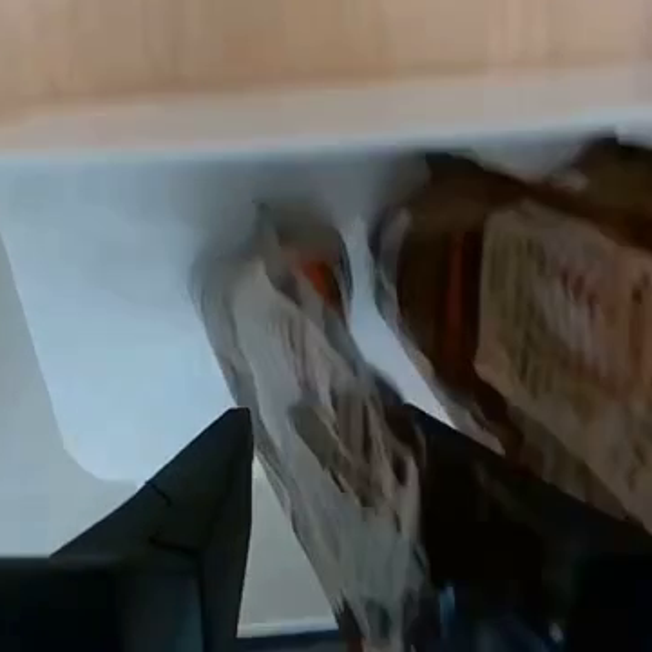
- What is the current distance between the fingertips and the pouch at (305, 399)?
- 0.4in.
